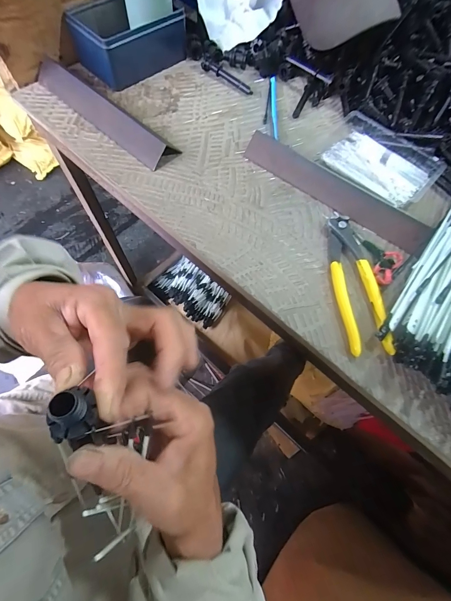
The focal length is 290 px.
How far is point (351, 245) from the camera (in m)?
0.316
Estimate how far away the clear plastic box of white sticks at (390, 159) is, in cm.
39.2
